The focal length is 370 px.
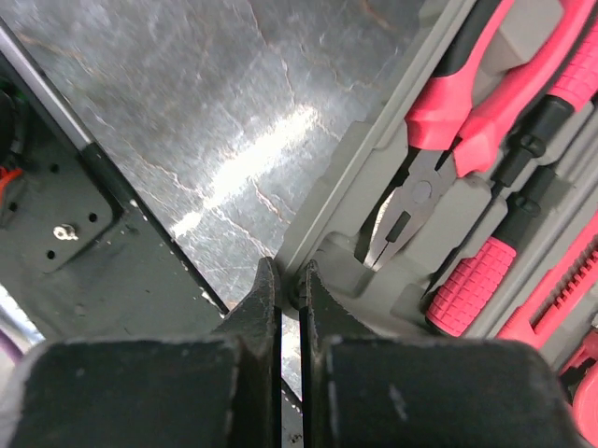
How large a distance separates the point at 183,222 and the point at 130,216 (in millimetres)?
36

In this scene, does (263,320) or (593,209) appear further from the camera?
(593,209)

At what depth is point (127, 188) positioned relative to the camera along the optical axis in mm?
237

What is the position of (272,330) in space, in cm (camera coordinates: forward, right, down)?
(8.2, -0.6, 2.4)

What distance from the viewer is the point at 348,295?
16.5cm

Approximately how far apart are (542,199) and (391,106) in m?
0.096

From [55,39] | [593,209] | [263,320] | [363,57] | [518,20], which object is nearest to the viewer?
[263,320]

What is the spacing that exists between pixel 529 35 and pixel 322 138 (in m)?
0.111

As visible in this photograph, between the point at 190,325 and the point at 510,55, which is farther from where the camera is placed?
the point at 190,325

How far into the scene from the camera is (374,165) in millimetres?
137

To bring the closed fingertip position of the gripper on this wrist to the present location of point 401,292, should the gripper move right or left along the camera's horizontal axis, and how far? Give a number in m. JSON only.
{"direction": "right", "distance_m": 0.052}

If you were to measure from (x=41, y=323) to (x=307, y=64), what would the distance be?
247 mm

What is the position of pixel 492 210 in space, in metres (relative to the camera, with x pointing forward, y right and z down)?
(0.166, 0.089, -0.007)

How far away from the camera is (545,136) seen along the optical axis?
0.155 m

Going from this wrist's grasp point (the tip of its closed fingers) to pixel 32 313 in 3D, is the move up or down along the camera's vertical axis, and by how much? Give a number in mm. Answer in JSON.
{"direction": "down", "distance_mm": 43}

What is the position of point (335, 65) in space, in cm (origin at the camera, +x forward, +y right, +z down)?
(21.4, 2.3, -9.4)

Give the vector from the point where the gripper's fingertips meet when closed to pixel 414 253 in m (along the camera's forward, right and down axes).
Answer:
(0.015, 0.055, -0.005)

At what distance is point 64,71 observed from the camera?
0.234 metres

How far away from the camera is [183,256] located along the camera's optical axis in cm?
23.8

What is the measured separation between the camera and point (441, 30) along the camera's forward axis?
124mm

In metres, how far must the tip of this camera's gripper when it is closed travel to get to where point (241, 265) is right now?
0.091

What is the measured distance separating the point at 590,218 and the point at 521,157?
5.0cm

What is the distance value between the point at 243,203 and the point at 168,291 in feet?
0.254

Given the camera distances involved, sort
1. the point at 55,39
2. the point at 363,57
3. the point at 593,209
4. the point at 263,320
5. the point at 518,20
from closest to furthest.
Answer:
the point at 263,320
the point at 518,20
the point at 593,209
the point at 363,57
the point at 55,39

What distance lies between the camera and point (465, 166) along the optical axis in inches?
6.00

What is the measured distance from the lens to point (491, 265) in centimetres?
17.1
